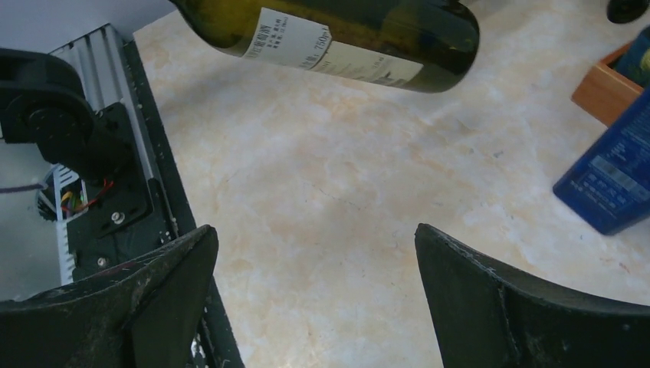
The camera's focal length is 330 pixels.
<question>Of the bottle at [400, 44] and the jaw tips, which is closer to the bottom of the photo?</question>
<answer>The jaw tips.</answer>
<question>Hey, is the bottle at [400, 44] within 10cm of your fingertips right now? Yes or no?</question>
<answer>No.</answer>
